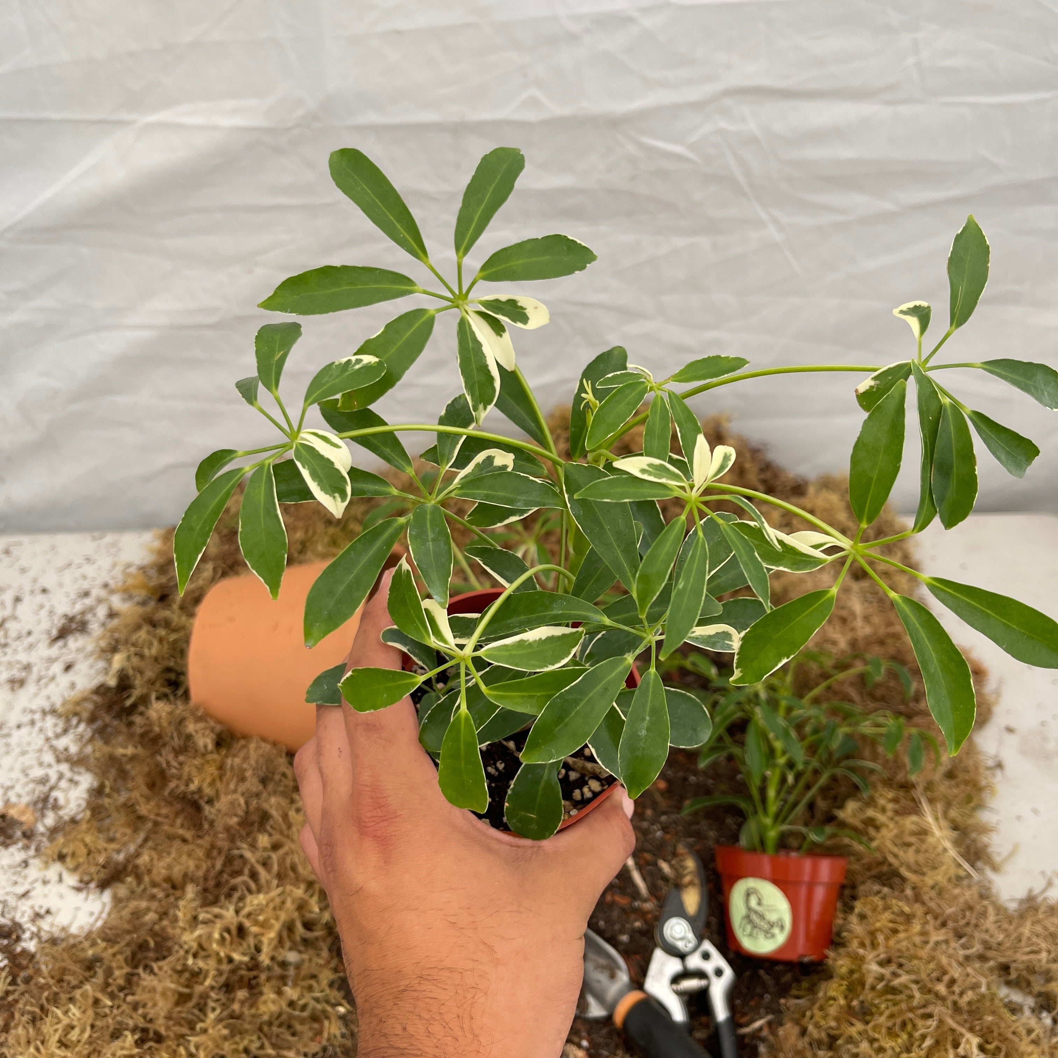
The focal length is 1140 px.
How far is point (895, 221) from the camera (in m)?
0.696
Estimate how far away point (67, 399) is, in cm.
75.2
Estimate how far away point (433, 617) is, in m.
0.398
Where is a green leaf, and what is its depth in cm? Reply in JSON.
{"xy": [928, 444], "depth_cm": 37.5}
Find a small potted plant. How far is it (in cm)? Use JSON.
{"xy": [790, 795], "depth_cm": 69.6}
